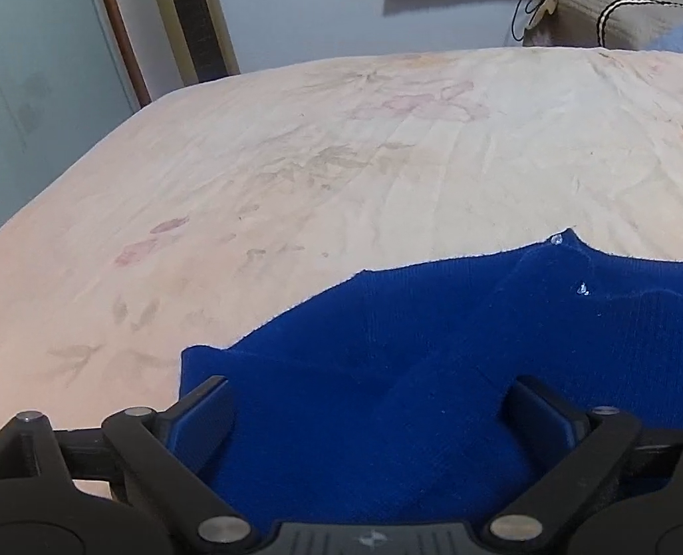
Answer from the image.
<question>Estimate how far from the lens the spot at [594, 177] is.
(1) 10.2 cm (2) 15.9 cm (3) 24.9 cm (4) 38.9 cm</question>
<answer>3</answer>
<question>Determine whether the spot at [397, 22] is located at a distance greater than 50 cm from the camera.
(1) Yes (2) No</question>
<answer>1</answer>
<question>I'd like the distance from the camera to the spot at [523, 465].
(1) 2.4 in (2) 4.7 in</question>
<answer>2</answer>
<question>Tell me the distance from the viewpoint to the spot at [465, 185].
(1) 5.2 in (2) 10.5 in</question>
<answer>2</answer>
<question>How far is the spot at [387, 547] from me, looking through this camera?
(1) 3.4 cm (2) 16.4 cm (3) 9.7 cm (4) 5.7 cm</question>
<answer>4</answer>
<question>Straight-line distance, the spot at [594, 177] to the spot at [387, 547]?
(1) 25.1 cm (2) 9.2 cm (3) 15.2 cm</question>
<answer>1</answer>
